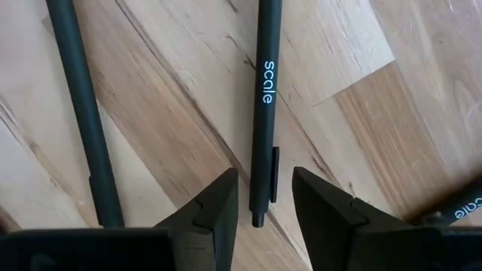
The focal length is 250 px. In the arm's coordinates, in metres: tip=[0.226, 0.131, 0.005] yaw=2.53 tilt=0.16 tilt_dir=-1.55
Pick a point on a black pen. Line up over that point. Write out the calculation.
Black pen: pixel (264, 113)
Spot straight below the gripper: (269, 169)
Offset right in the picture ≈ -0.002 m
Offset up in the picture ≈ 0.028 m
Picture right, in the arm's axes = (cos(yaw), sin(yaw)) = (cos(2.53), sin(2.53)) = (-0.819, 0.574)
Picture up, in the arm's axes = (-sin(yaw), cos(yaw)) = (-0.574, -0.819)
Move = offset right × picture right + offset up × picture up = -0.002 × (-0.819, 0.574) + 0.028 × (-0.574, -0.819) = (-0.014, -0.024) m
Goal = tip + move = (0.226, 0.131) + (-0.014, -0.024) = (0.212, 0.107) m
Length of the move = √((-0.014)² + (-0.024)²) = 0.028 m
Lined up before the move (within 0.02 m)? 0.028 ≥ 0.02, so no
